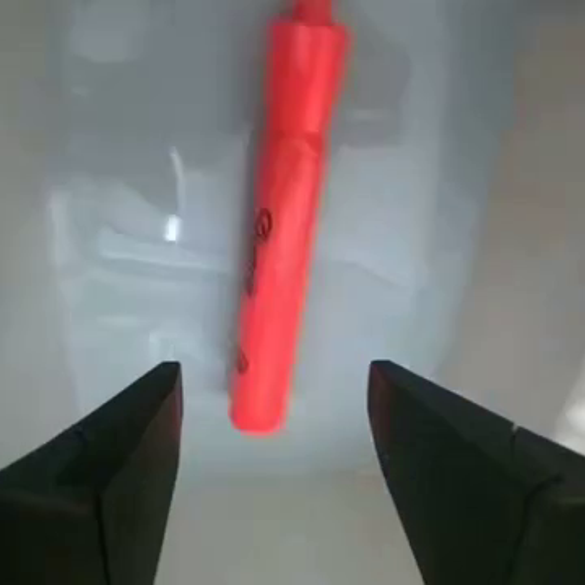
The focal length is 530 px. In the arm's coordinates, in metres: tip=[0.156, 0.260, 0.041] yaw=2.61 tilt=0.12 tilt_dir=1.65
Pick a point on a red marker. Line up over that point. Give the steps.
Red marker: at (309, 38)
Where the gripper would land: (257, 300)
Error right in the picture ≈ 0.011 m
Error up in the picture ≈ 0.066 m
Picture right, in the arm's axes = (cos(yaw), sin(yaw)) = (cos(2.61), sin(2.61)) = (-0.862, 0.507)
Picture up, in the arm's axes = (-sin(yaw), cos(yaw)) = (-0.507, -0.862)
Move = error right × picture right + error up × picture up = 0.011 × (-0.862, 0.507) + 0.066 × (-0.507, -0.862) = (-0.043, -0.051) m
Goal = tip + move = (0.156, 0.260) + (-0.043, -0.051) = (0.113, 0.209) m
Distance to move = √((-0.043)² + (-0.051)²) = 0.067 m
Lined up before the move (within 0.02 m)? 0.067 ≥ 0.02, so no
